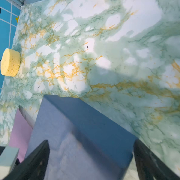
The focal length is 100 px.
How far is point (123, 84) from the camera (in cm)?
15.8
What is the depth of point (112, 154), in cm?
8.6
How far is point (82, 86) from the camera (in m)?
0.204
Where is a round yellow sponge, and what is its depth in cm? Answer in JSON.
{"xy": [10, 62], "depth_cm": 36.6}
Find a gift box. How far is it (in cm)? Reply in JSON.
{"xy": [79, 132], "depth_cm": 10.3}
